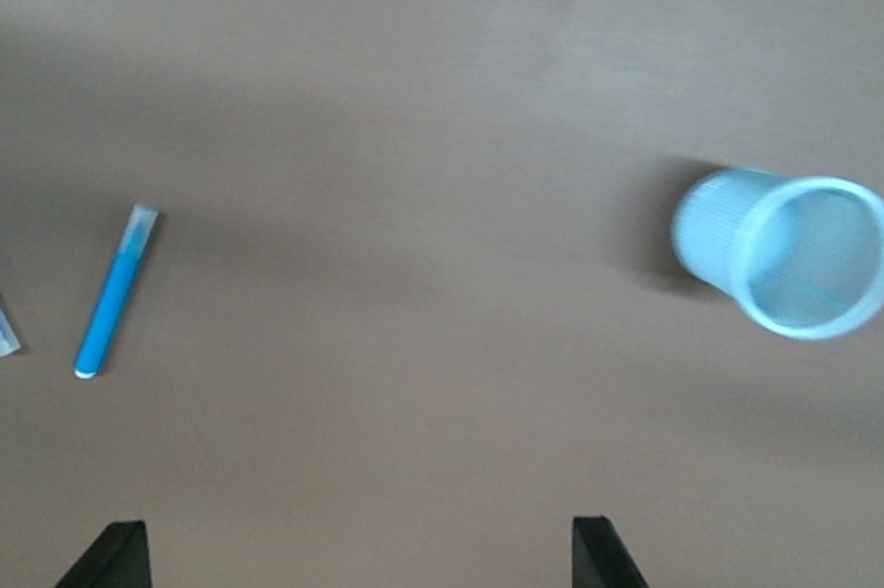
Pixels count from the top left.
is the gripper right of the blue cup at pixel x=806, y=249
no
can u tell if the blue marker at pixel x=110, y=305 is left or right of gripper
It's left for the blue marker at pixel x=110, y=305.
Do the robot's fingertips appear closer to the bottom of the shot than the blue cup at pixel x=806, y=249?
Yes.
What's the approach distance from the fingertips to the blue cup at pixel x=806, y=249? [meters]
Around 0.300 m forward.
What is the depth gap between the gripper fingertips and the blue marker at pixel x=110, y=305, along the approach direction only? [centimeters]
Still 32.8 cm.
